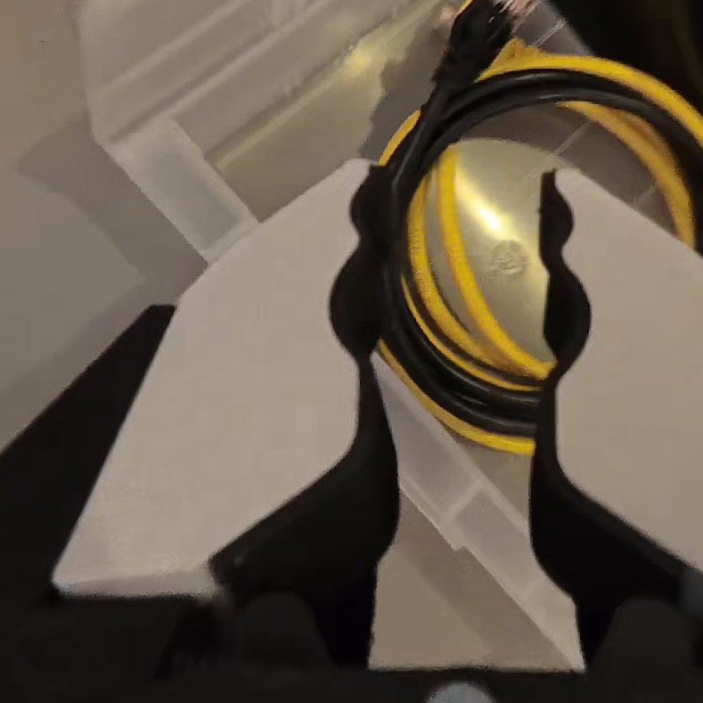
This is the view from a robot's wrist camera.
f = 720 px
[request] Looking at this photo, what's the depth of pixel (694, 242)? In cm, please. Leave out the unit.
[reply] 22.7
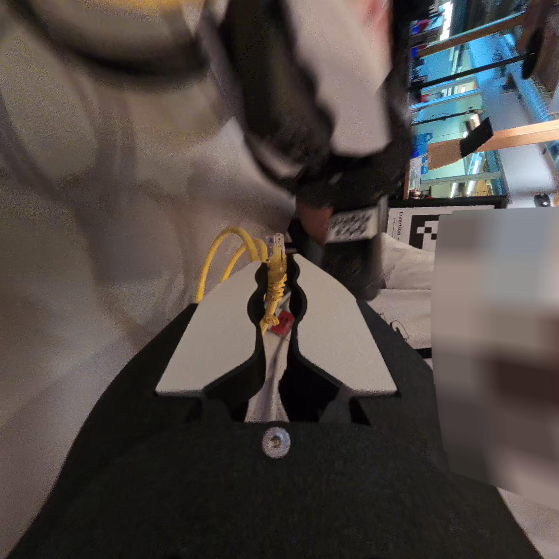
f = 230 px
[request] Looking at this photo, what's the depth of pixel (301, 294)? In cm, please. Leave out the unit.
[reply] 9.8
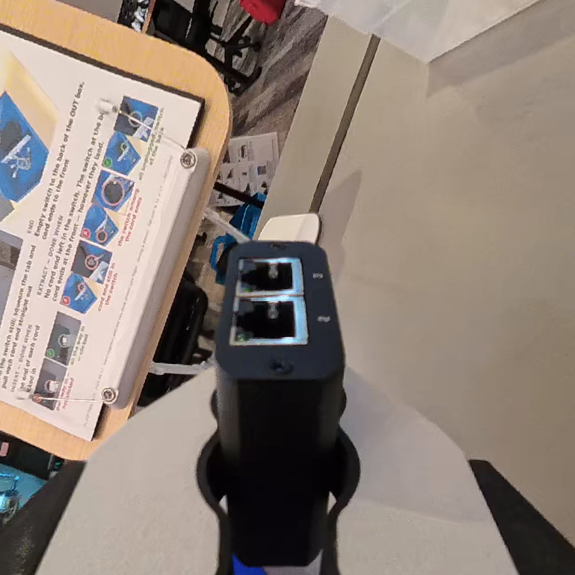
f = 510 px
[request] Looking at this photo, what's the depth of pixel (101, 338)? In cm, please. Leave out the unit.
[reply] 42.0
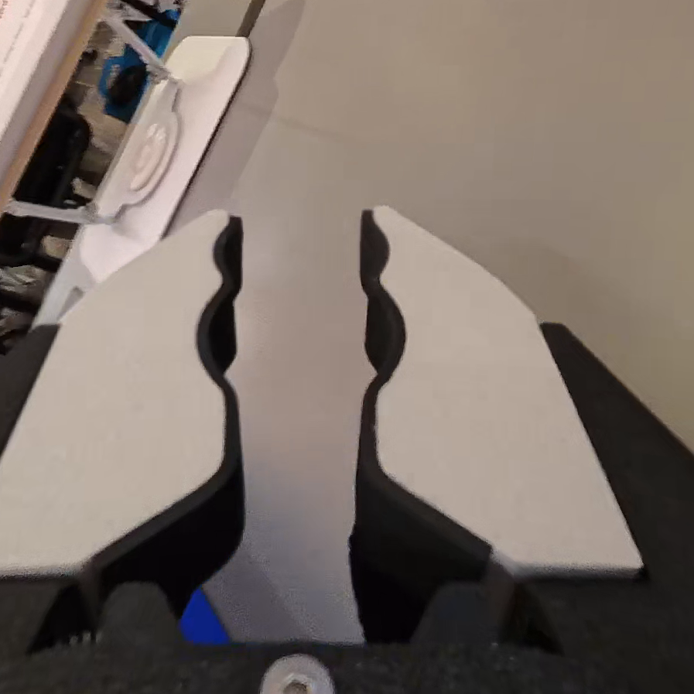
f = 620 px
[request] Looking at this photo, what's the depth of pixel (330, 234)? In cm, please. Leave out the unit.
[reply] 30.4
